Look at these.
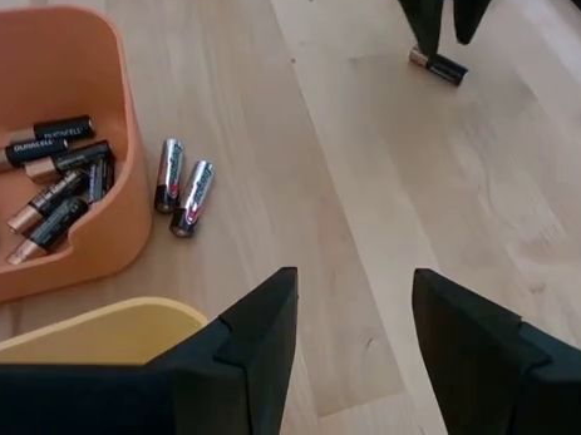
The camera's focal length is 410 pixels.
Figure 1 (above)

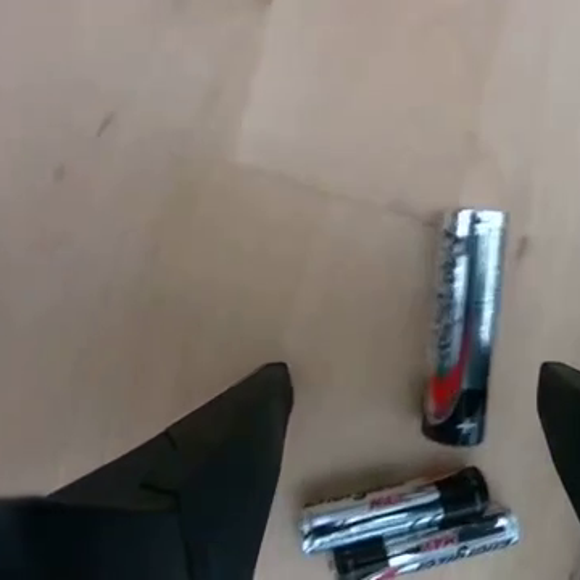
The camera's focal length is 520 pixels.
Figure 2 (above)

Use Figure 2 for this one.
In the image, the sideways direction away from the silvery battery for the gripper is left.
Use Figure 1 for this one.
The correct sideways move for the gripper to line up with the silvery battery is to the left.
